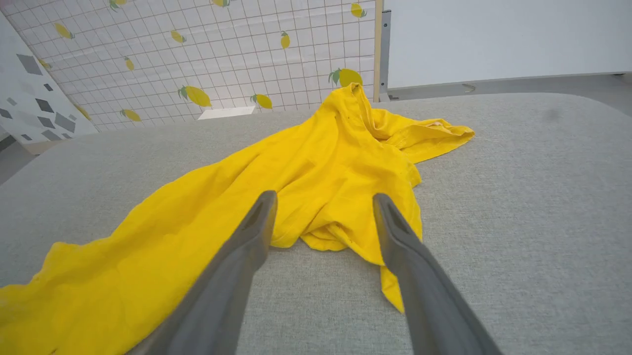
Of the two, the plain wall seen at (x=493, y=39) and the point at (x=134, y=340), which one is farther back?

the plain wall seen at (x=493, y=39)

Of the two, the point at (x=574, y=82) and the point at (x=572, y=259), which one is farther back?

the point at (x=574, y=82)

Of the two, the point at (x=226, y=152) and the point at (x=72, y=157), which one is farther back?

the point at (x=72, y=157)

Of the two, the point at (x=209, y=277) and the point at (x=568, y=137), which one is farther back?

the point at (x=568, y=137)

